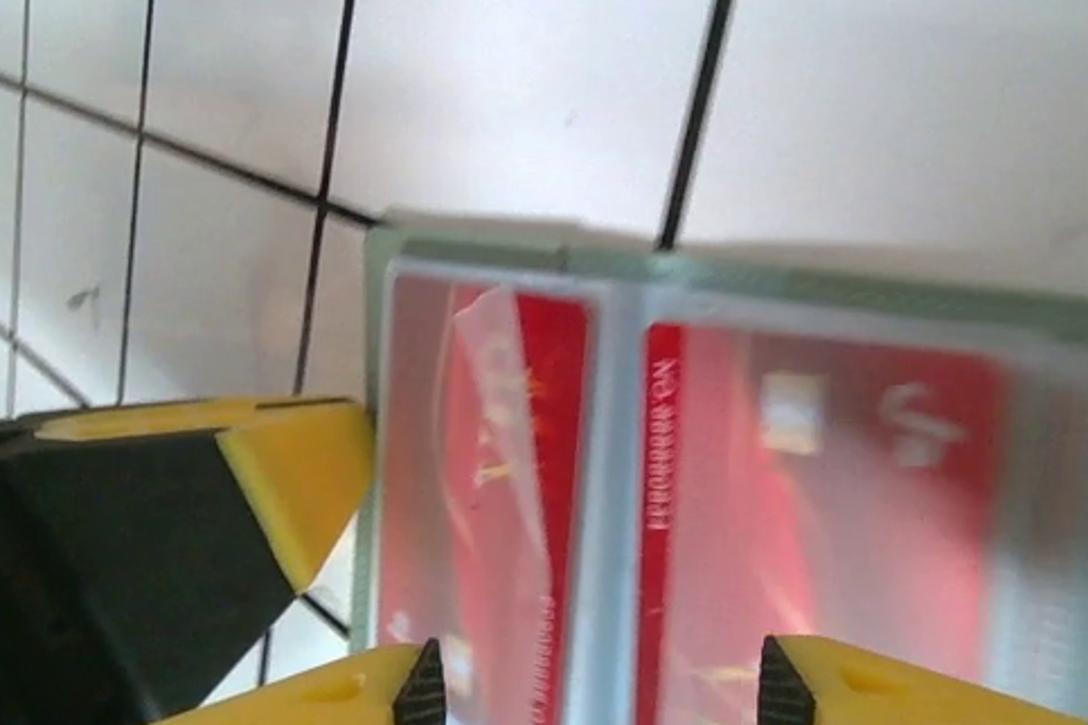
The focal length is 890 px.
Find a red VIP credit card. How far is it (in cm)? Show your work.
Location: (823, 471)
Endpoints: (640, 598), (986, 625)
Span in pixels = √((986 - 640)² + (625 - 598)²) = 347 px
True span ≈ 5.2 cm
Depth = focal length × true span / span in pixels = 890 × 5.2 / 347 = 13.3 cm
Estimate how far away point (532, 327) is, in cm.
15.6
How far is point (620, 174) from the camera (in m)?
0.156
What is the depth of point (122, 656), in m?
0.154
